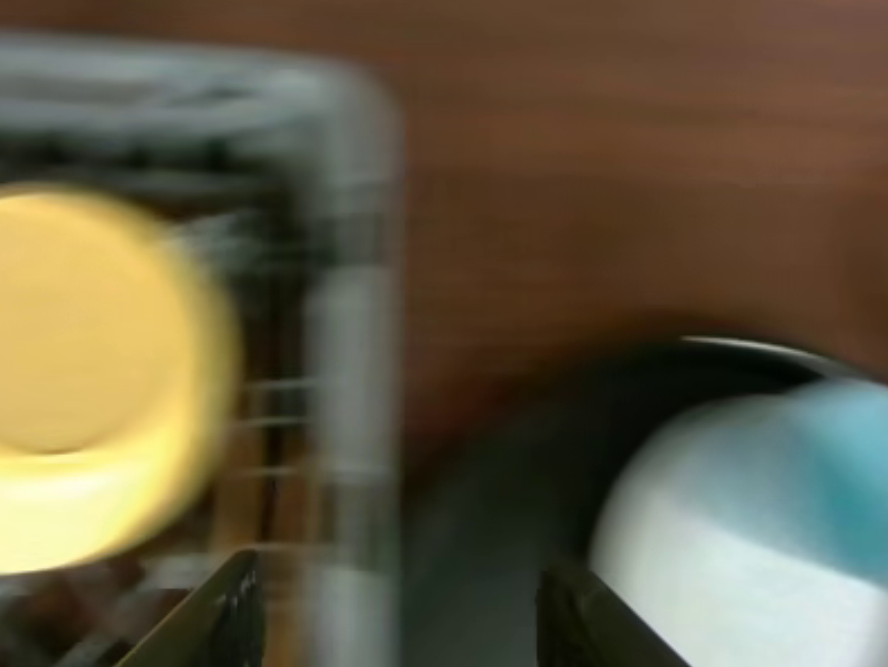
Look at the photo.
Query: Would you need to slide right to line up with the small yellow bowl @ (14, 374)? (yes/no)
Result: no
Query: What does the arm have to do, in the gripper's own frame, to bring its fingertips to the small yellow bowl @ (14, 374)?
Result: left: 10.4 cm / down: 2.3 cm / forward: 9.6 cm
